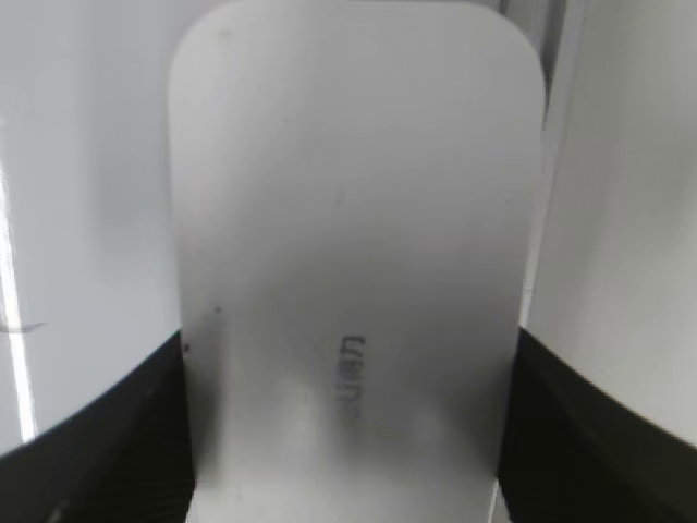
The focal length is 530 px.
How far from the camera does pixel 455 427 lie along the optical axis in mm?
99

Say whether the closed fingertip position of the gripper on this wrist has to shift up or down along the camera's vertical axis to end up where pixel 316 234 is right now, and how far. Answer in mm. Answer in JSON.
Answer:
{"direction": "up", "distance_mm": 27}

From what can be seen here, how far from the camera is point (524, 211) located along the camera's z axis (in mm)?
90

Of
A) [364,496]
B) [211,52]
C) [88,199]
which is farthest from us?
[88,199]

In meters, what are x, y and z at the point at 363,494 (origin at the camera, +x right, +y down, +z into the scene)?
(0.002, 0.048, 0.102)

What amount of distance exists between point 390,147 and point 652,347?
0.390 ft

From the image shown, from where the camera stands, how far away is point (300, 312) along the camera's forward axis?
0.091m

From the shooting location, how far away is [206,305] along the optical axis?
3.59 inches

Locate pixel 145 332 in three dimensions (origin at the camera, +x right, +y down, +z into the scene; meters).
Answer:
(-0.058, 0.026, 0.152)

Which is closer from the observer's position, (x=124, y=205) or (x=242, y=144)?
(x=242, y=144)

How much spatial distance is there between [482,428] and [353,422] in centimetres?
2.4

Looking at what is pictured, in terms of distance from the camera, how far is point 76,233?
14.3 cm

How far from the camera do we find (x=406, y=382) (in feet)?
0.313

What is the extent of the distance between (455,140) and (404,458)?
59 mm

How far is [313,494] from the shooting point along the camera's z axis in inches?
3.99

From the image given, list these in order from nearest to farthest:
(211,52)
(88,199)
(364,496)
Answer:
(211,52) → (364,496) → (88,199)

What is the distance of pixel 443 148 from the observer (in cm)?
8.5

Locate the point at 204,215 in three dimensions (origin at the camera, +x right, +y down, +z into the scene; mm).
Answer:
(-24, -4, 88)

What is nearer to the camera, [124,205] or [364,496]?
[364,496]

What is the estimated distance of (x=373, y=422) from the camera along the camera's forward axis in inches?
3.83

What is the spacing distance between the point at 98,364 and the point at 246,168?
0.103 metres

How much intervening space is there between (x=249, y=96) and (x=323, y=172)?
0.053 feet

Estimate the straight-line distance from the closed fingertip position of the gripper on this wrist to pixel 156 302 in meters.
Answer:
0.061

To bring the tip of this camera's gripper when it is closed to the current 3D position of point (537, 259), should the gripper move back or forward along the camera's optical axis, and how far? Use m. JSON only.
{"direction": "forward", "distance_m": 0.028}

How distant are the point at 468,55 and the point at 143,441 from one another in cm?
7.5

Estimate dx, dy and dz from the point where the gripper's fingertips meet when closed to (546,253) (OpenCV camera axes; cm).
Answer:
(5.5, -2.2, 2.7)

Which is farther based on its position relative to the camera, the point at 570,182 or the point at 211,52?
the point at 570,182
